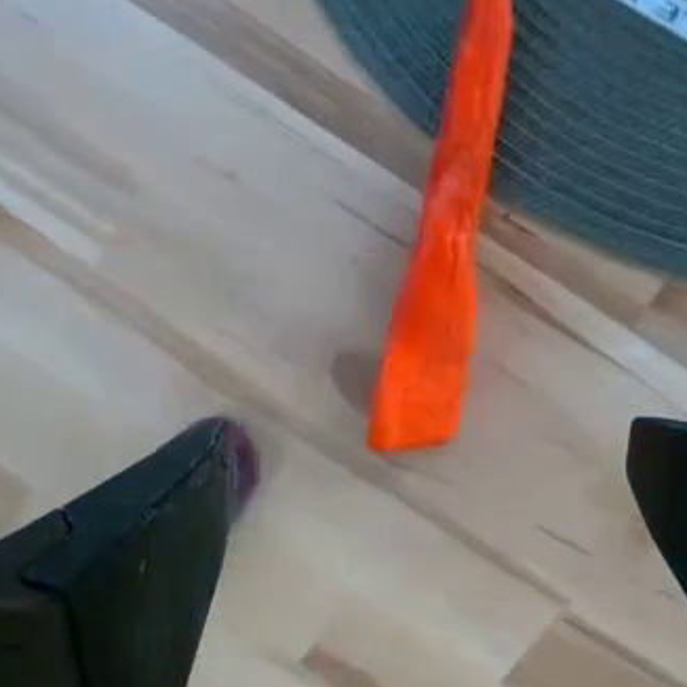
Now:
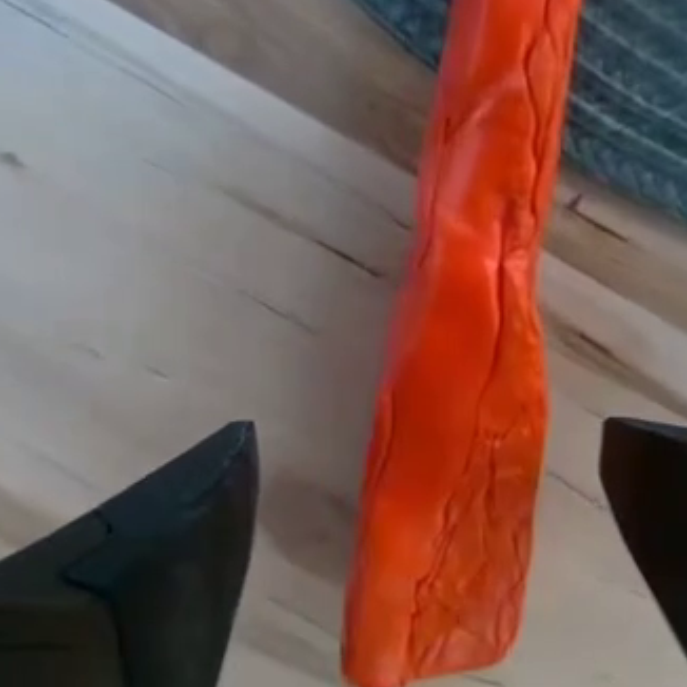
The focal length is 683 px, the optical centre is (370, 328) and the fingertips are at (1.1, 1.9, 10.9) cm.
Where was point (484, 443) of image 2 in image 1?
[442, 320]
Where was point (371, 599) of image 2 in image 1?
[385, 397]
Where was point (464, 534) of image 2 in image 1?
[431, 368]
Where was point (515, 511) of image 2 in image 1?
[457, 357]
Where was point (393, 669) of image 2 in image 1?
[393, 437]
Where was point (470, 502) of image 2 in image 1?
[434, 351]
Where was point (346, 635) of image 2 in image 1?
[372, 418]
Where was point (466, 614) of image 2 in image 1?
[431, 409]
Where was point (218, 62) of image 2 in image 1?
[333, 135]
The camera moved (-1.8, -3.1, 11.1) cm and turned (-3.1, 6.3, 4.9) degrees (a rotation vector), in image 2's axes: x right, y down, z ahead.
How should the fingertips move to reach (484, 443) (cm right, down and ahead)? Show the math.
Match in image 1: (442, 320)
Lens distortion: small
Corrected for the turn = (442, 320) rotated by (3.1, -6.3, -4.9) degrees = (364, 280)
Shift in y = 280 - 443 = -163 px
Pixels from centre = 280 - 328 = -48 px
Depth = (focal length * move down - pixels from centre * move ahead) / shift = (683 * (-3.1) - (-48) * 11.1) / (-163) = (-2117.3 - (-532.8)) / (-163) = -1584.5 / (-163) = 9.7 cm
Right of the camera = (x - centre x) * depth / focal length = (484 - 370) * 9.7 / 683 = 1.6 cm
Down from the camera = (y - centre y) * depth / focal length = (443 - 328) * 9.7 / 683 = 1.6 cm
Offset = (right, down, depth) - fingertips = (1.6, 1.6, 9.7) - (1.1, 1.9, 10.9) = (0.5, -0.3, -1.2) cm
Between the fingers? yes
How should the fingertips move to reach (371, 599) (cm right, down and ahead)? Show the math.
Match in image 1: (385, 397)
Lens distortion: small
Corrected for the turn = (385, 397) rotated by (3.1, -6.3, -4.9) degrees = (314, 362)
Shift in y = 362 - 599 = -237 px
Pixels from centre = 362 - 328 = 34 px
Depth = (focal length * move down - pixels from centre * move ahead) / shift = (683 * (-3.1) - 34 * 11.1) / (-237) = (-2117.3 - 377.4) / (-237) = -2494.7 / (-237) = 10.5 cm
Right of the camera = (x - centre x) * depth / focal length = (371 - 370) * 10.5 / 683 = 0.0 cm
Down from the camera = (y - centre y) * depth / focal length = (599 - 328) * 10.5 / 683 = 4.2 cm
Offset = (right, down, depth) - fingertips = (0.0, 4.2, 10.5) - (1.1, 1.9, 10.9) = (-1.1, 2.3, -0.4) cm
Between the fingers? no
